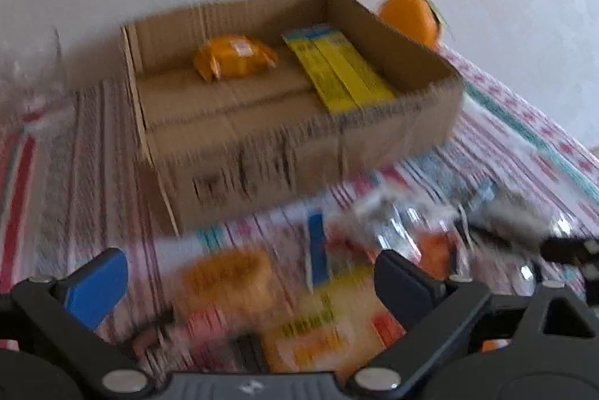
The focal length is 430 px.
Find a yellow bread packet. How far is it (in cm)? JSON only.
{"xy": [225, 58], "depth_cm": 43.2}
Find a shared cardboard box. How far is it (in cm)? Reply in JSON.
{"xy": [225, 149], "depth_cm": 26.3}
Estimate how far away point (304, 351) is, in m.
0.199
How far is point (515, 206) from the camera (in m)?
0.265
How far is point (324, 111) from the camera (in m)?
0.386
